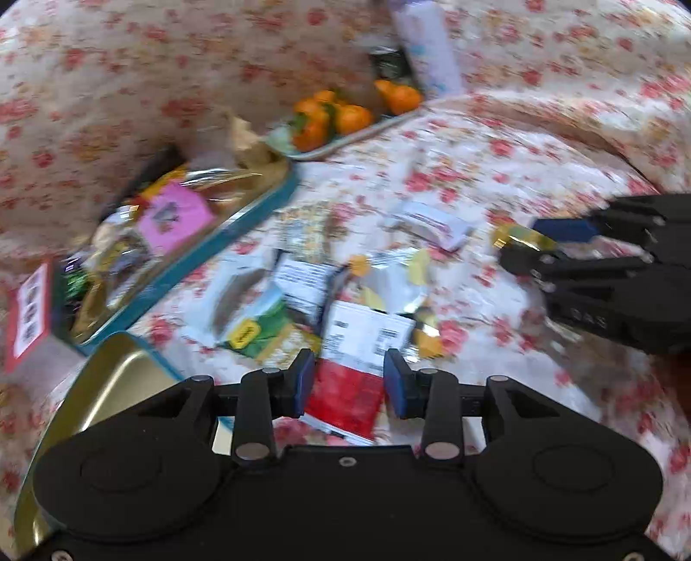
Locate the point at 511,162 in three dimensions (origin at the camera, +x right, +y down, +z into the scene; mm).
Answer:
(164, -120, 278)

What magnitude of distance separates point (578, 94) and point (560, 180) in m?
0.14

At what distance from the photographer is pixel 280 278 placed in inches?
8.61

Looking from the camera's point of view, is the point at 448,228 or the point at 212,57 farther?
the point at 212,57

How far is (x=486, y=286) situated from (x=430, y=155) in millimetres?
164

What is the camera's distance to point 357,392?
0.17 metres

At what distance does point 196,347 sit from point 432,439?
0.721 feet

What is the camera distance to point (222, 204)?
297 mm

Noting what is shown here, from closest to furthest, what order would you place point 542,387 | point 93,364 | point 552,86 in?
point 542,387
point 93,364
point 552,86

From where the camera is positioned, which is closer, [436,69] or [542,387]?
[542,387]

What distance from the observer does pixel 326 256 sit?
0.24 metres

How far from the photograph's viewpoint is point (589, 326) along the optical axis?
0.12 metres

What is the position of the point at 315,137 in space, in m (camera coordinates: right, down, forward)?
(-0.038, -0.162, 0.338)

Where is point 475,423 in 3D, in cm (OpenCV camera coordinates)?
(6.8, 7.6, 15.1)

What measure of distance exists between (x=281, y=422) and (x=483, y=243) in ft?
0.62

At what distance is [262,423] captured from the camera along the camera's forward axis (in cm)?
7.0

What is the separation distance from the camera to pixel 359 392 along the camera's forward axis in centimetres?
17.0

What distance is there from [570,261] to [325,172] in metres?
0.25

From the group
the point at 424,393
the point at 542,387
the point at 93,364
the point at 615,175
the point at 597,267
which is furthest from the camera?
the point at 615,175

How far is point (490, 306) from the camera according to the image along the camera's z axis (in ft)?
0.65

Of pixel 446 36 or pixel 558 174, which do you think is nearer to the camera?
pixel 558 174

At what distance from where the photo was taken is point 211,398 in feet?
0.28

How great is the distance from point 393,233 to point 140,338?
219mm
